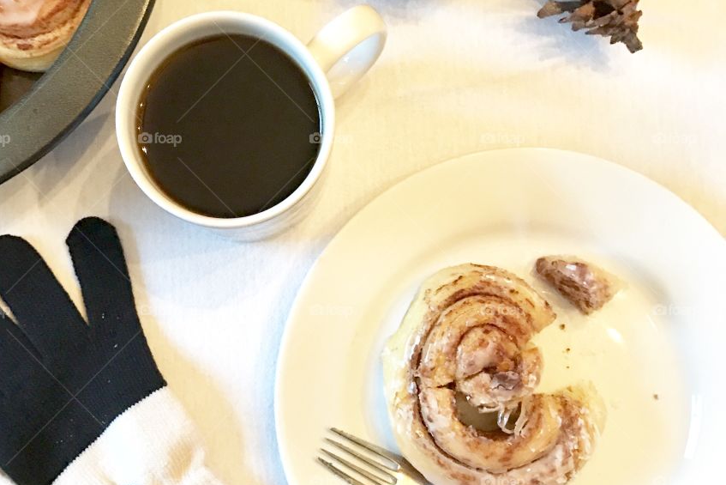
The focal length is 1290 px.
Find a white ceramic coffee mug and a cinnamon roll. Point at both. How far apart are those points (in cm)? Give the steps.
White ceramic coffee mug: at (313, 60), depth ≈ 53.9 cm
Cinnamon roll: at (485, 390), depth ≈ 56.6 cm
Gap across the image ≈ 15.9 cm
Depth gap = 56.6 − 53.9 = 2.7 cm
Distance = √(gap across the image² + depth gap²) = √(15.9² + 2.7²) = 16.1 cm
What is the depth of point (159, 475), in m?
0.60
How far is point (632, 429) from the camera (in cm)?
59.3
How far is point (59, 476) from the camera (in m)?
0.61
